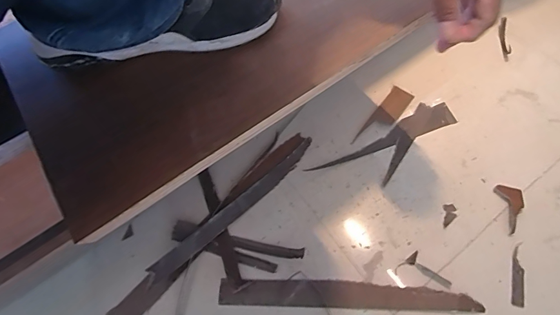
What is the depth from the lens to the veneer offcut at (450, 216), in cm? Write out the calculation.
Opposite edges: (446, 204), (446, 228)
Actual size across the line of sight ≈ 4.2 cm
Apparent size = 228 − 204 = 24 px
Focal length ≈ 390 px
Depth = focal length × actual size ÷ apparent size = 390 × 4.2 ÷ 24 = 68.2 cm
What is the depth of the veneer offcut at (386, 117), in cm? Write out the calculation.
Opposite edges: (397, 86), (352, 143)
Actual size across the line of sight ≈ 14.8 cm
Apparent size = √((397 − 352)² + (143 − 86)²) = 73 px
Depth = focal length × actual size ÷ apparent size = 390 × 14.8 ÷ 73 = 79.1 cm
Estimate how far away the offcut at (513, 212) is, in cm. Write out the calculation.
Opposite edges: (497, 184), (514, 232)
Actual size across the line of sight ≈ 8.8 cm
Apparent size = √((514 − 497)² + (232 − 184)²) = 51 px
Depth = focal length × actual size ÷ apparent size = 390 × 8.8 ÷ 51 = 67.3 cm
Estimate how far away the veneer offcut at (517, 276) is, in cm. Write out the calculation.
Opposite edges: (517, 244), (517, 307)
Actual size across the line of sight ≈ 10.0 cm
Apparent size = 307 − 244 = 63 px
Depth = focal length × actual size ÷ apparent size = 390 × 10.0 ÷ 63 = 61.9 cm
